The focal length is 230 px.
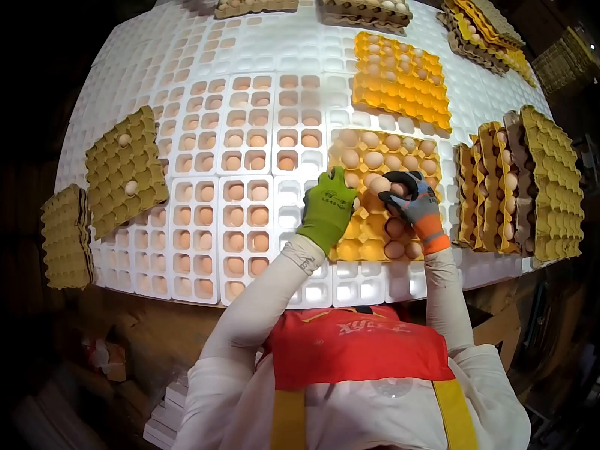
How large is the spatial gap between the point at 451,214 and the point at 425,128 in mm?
244

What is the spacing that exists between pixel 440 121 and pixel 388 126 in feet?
0.529

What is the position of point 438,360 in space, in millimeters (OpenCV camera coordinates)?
(165, 162, 201)

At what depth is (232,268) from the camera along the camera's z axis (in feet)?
1.804

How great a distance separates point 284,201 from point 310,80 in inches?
13.26

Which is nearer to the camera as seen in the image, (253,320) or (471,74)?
(253,320)

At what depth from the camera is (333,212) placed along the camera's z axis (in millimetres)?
365

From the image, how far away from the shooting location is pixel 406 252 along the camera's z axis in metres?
0.464

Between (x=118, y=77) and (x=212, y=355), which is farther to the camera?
(x=118, y=77)

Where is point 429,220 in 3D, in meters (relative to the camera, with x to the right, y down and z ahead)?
(0.210, -0.006, 0.333)

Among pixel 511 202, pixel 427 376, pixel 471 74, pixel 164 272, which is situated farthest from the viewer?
pixel 471 74

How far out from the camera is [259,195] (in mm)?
556

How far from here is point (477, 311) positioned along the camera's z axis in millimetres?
1113

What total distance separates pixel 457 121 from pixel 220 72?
2.381 ft

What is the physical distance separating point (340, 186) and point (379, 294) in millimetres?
283

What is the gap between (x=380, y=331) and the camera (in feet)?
0.849

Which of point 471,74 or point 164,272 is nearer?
point 164,272

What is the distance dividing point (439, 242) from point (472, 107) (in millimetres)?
612

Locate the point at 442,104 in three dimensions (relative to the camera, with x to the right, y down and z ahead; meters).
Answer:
(0.410, -0.341, 0.499)

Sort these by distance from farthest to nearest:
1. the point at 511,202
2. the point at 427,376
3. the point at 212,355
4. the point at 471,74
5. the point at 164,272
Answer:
the point at 471,74
the point at 164,272
the point at 511,202
the point at 212,355
the point at 427,376

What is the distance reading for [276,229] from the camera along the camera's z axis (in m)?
0.494

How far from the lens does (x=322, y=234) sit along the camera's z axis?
14.20 inches

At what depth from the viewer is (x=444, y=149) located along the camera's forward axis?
0.529 metres
